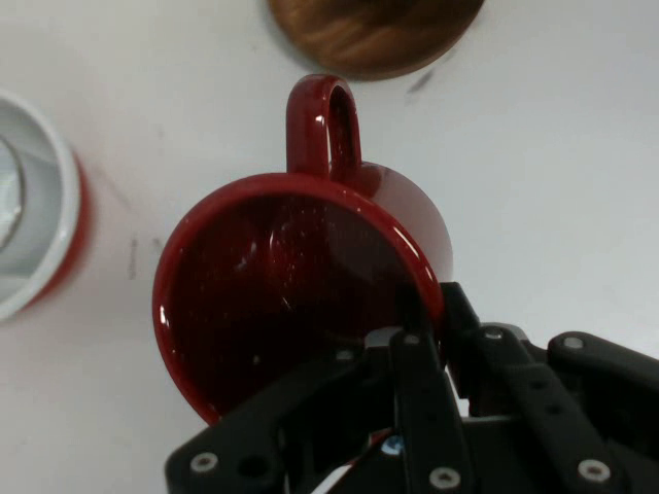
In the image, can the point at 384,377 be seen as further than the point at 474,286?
No

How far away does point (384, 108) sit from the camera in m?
0.39

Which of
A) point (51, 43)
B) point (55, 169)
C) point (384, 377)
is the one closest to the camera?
point (384, 377)

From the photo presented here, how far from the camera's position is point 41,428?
39.1 cm

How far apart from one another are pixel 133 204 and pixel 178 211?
30 mm

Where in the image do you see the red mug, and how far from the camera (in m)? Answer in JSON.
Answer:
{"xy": [300, 289], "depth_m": 0.250}

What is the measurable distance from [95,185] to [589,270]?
31.0cm

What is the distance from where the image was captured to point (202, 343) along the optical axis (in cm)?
21.7

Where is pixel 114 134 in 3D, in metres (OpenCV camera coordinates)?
(-0.140, -0.073, 0.409)

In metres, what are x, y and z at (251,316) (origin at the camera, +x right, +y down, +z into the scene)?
(-0.030, 0.027, 0.239)

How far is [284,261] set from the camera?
0.24 metres

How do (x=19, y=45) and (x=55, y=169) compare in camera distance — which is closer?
(x=55, y=169)

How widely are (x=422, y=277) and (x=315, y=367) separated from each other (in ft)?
0.16

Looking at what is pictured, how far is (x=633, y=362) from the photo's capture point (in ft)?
0.46

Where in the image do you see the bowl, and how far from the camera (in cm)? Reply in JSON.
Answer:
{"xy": [36, 237], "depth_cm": 34.6}

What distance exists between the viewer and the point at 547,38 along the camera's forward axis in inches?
15.34

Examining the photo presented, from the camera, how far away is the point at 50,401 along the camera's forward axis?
39.2cm

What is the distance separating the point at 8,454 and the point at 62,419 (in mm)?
41

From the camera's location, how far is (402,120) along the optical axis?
391 millimetres
